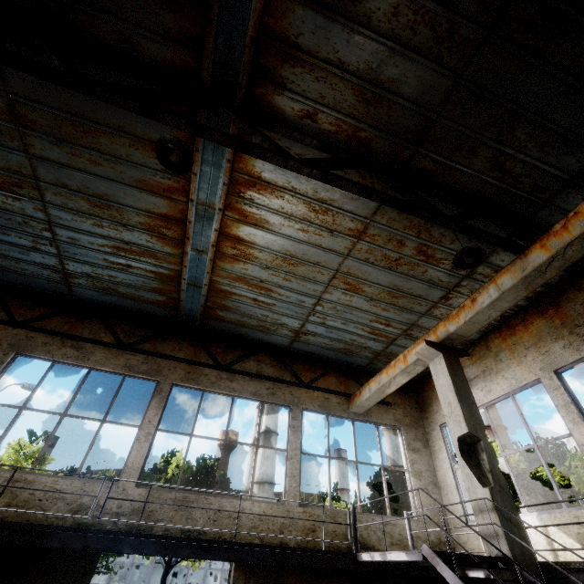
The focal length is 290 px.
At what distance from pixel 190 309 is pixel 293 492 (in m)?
6.08

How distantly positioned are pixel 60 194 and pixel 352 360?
9919mm

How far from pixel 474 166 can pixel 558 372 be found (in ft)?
17.9

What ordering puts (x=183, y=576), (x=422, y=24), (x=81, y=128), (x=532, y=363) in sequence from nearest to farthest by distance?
(x=422, y=24) < (x=81, y=128) < (x=532, y=363) < (x=183, y=576)

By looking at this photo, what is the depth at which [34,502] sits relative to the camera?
6.15m

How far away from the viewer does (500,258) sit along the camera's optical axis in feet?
23.5

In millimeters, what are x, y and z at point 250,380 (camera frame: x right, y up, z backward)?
(-1347, -2887, -9477)

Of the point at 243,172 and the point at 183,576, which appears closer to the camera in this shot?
the point at 243,172

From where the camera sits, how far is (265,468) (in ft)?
126

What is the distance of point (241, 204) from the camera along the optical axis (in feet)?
21.7

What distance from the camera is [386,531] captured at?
798cm

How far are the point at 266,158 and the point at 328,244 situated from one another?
3183 mm

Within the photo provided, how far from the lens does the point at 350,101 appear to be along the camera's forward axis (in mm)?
5043

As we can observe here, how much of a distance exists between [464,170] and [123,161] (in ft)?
22.5

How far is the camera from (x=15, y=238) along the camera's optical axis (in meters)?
7.58

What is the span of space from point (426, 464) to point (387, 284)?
637 cm

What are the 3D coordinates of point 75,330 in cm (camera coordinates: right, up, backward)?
(-644, -115, -867)

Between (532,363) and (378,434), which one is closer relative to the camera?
(532,363)

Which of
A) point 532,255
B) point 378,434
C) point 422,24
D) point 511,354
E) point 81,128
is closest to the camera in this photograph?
point 422,24

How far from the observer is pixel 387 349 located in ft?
33.7

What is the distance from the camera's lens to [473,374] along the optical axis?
9211mm

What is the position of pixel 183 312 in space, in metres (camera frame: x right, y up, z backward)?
(-3.56, -0.68, -9.61)
